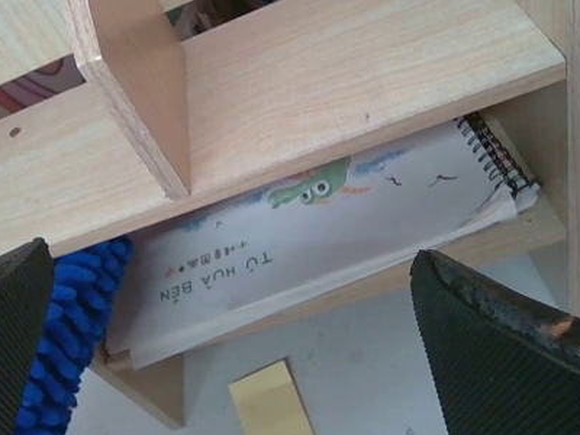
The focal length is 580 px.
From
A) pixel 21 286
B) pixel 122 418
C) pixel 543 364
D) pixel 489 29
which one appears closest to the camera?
pixel 543 364

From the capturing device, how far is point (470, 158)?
0.376 metres

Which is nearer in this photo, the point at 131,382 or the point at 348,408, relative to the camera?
the point at 131,382

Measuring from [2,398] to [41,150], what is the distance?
27.4cm

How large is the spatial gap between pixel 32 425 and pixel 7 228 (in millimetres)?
115

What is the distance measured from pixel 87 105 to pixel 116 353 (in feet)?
0.558

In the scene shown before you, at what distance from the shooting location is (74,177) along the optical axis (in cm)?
32.5

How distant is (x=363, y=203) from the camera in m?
0.387

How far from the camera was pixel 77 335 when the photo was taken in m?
0.299

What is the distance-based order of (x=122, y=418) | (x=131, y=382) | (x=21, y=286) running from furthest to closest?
(x=122, y=418), (x=131, y=382), (x=21, y=286)

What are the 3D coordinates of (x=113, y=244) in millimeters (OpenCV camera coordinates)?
(-105, 16, 335)

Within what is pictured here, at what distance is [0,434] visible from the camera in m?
0.115

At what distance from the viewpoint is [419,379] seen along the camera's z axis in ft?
1.477

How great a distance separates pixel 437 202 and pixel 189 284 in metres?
0.173

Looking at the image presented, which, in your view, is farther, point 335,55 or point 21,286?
point 335,55

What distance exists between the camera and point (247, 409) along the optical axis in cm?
47.3

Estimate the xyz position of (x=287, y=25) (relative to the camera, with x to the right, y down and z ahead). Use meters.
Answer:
(-0.002, -0.117, 0.345)

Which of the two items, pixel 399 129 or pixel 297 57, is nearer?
pixel 399 129

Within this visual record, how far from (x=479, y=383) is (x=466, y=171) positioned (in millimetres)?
276

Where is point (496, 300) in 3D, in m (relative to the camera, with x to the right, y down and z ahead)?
(0.038, 0.015, 0.110)

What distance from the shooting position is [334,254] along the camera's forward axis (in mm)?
371

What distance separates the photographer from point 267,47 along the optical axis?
1.111 ft

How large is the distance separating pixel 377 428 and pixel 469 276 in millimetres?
346
